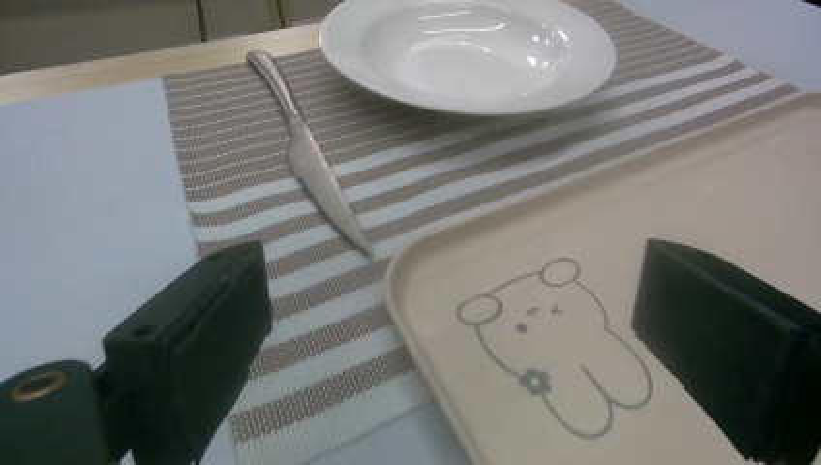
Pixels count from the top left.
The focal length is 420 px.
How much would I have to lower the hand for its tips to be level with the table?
Approx. 76 mm.
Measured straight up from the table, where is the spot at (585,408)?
Approx. 0 mm.
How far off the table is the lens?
Approx. 166 mm.
